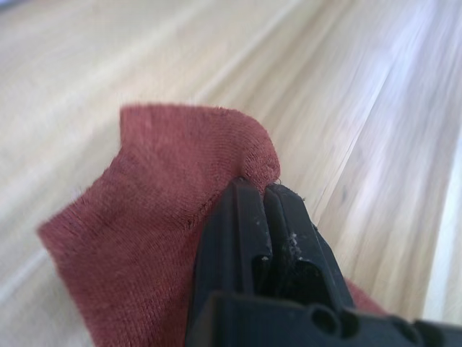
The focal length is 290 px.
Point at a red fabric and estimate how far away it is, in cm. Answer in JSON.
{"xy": [123, 243], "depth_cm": 8.4}
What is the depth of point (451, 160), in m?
0.16
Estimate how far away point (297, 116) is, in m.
0.16
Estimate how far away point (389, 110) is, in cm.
17.8
